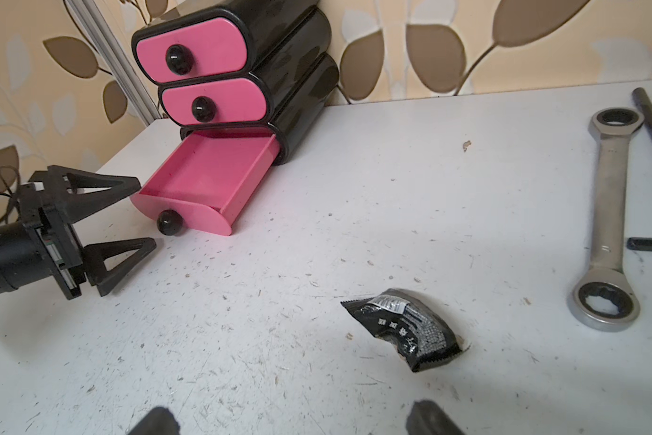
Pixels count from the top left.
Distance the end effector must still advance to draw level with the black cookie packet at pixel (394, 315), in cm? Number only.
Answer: 11.9
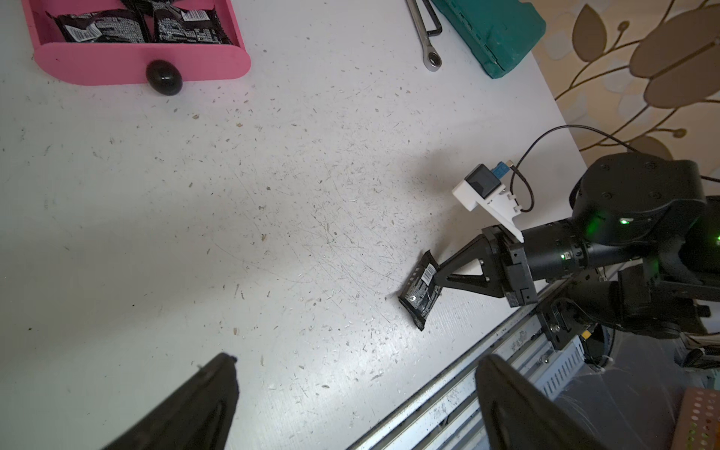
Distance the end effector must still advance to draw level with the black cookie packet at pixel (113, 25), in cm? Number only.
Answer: 23.4
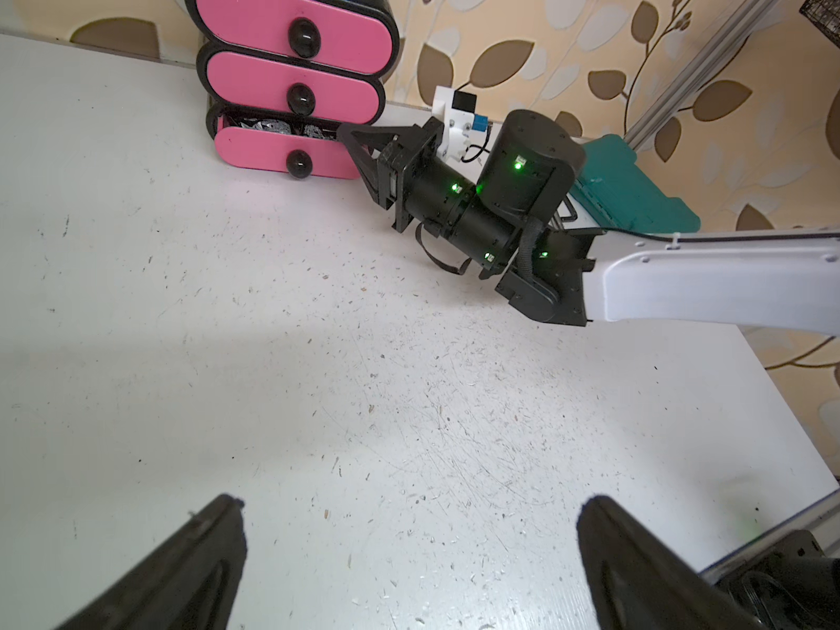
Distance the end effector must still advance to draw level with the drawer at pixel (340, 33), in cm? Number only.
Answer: 36.6
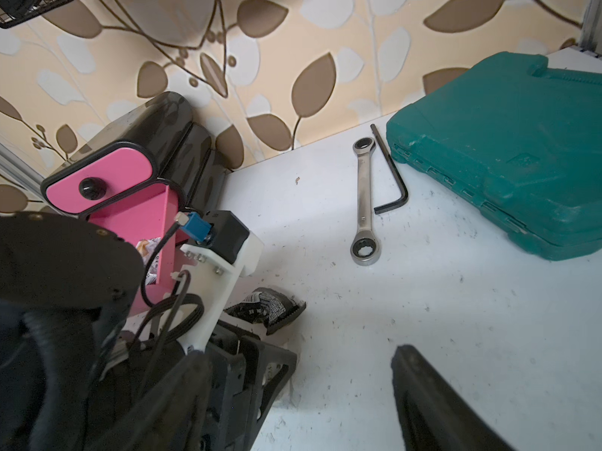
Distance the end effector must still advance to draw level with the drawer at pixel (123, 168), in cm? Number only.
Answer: 31.3
